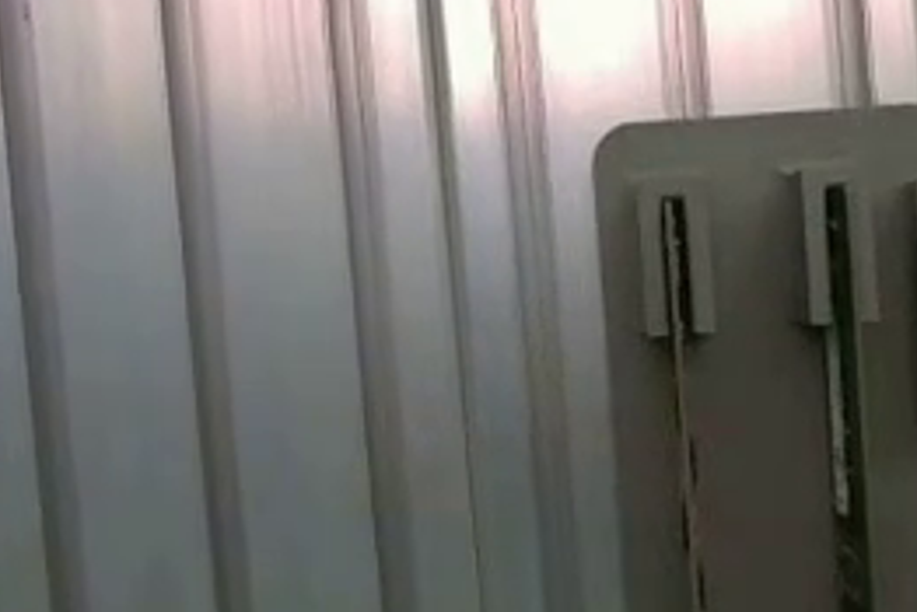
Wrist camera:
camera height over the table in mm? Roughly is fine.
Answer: 330 mm.
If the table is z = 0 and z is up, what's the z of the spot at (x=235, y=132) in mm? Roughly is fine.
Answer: 0 mm.
